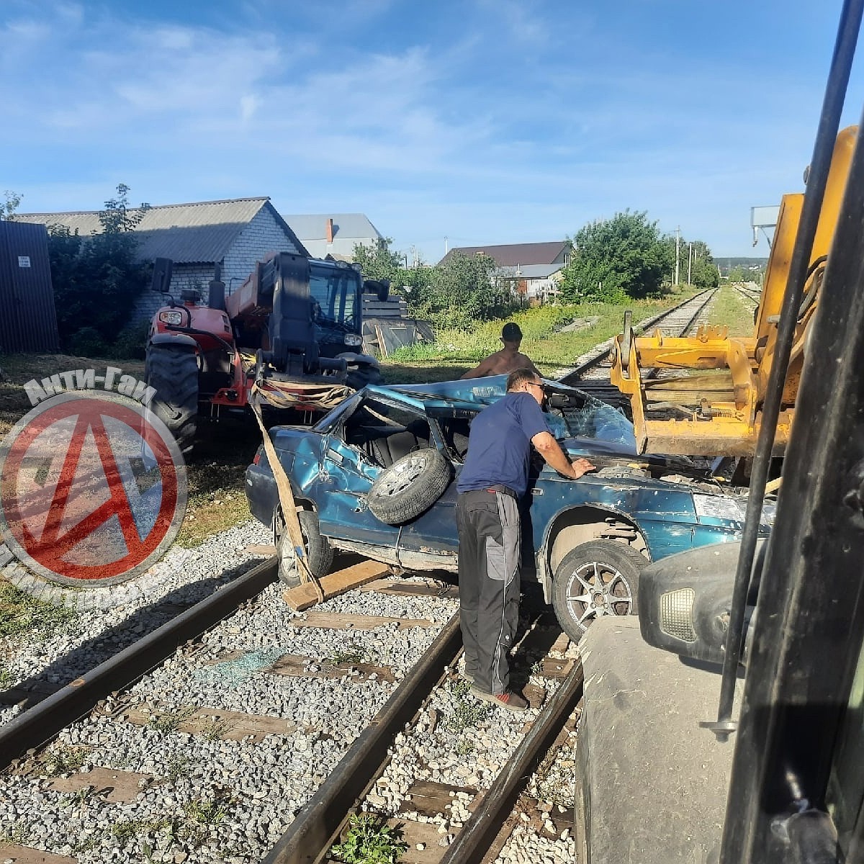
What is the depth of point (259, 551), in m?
7.36
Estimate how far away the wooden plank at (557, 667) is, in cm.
503.9
